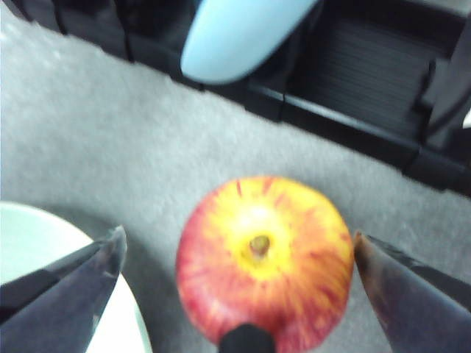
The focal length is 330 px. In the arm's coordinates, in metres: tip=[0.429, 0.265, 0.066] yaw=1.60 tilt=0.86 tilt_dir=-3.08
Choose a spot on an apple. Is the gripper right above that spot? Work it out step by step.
Apple: at (265, 260)
Where the gripper would land: (241, 239)
Error right in the picture ≈ 0.009 m
Error up in the picture ≈ -0.012 m
Picture right, in the arm's axes = (cos(yaw), sin(yaw)) = (cos(1.60), sin(1.60)) = (-0.029, 1.000)
Picture up, in the arm's axes = (-sin(yaw), cos(yaw)) = (-1.000, -0.029)
Move = error right × picture right + error up × picture up = 0.009 × (-0.029, 1.000) + (-0.012) × (-1.000, -0.029) = (0.012, 0.009) m
Target = tip + move = (0.429, 0.265) + (0.012, 0.009) = (0.441, 0.274) m
Length of the move = √(0.012² + 0.009²) = 0.015 m
Lined up (within 0.02 m)? 0.015 < 0.02, so yes
